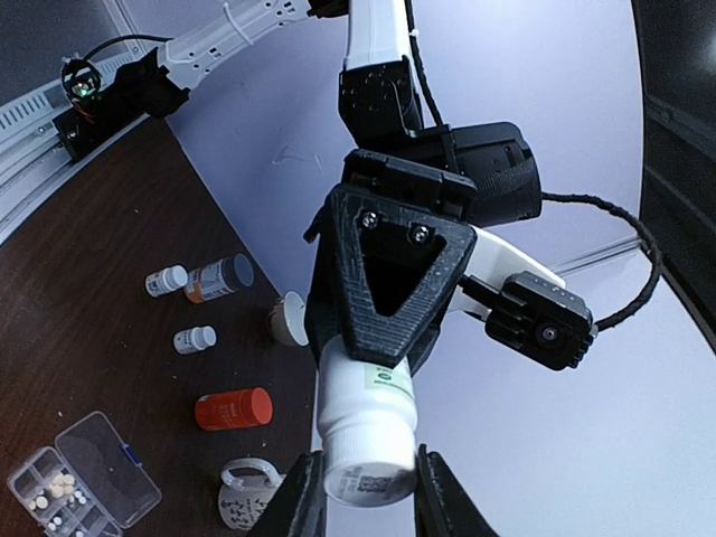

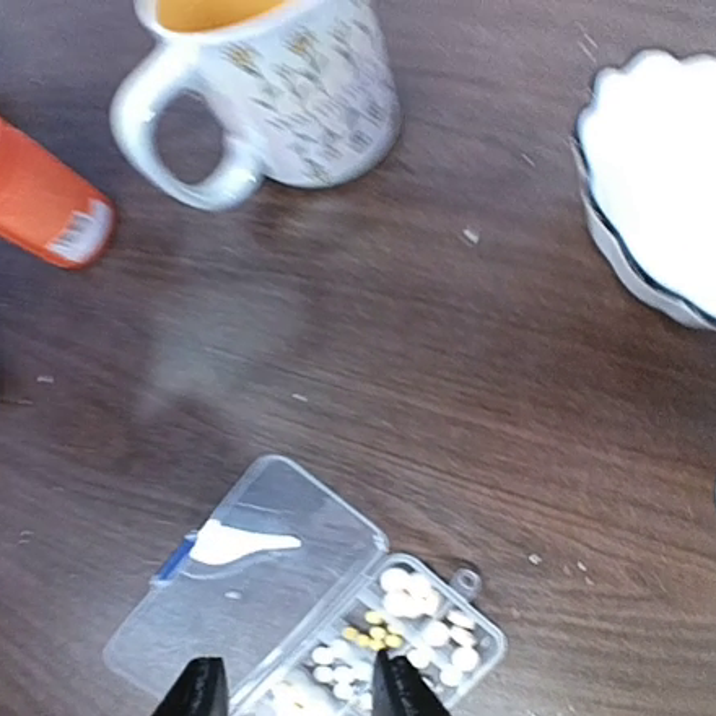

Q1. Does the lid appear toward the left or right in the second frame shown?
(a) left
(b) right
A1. (a)

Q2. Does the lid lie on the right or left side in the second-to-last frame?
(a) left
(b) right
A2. (a)

